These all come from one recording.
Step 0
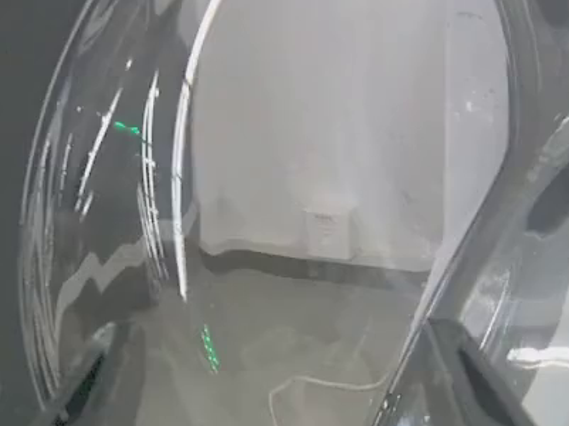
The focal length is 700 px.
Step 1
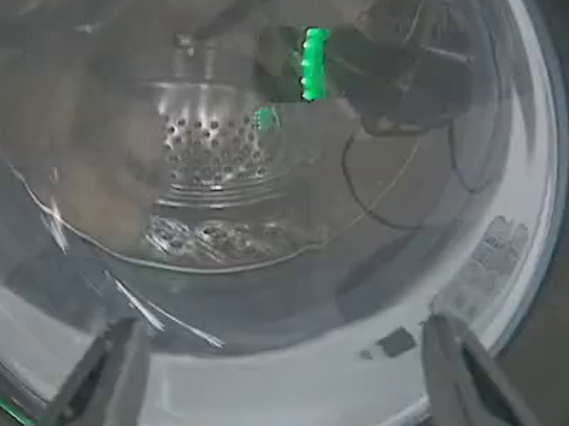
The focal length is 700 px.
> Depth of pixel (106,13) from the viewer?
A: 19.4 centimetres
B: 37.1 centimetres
B
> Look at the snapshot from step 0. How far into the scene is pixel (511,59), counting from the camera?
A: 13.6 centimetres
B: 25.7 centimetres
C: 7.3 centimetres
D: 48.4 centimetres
B
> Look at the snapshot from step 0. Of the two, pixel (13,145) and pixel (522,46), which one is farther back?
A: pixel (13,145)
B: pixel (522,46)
B
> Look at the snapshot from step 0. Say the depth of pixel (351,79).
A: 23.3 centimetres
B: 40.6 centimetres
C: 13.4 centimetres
A
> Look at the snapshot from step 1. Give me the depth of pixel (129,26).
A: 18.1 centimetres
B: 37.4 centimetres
B
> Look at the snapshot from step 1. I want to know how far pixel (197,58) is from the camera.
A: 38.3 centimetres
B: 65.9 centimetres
A
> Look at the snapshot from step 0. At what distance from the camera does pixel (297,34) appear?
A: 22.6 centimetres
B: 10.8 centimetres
A
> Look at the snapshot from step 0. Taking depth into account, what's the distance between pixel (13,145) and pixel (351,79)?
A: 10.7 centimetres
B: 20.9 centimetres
A
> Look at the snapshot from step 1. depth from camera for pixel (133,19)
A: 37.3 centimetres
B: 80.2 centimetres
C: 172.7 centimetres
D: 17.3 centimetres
A
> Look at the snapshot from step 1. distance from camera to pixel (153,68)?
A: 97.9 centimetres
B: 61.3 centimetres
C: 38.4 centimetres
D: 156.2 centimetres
C
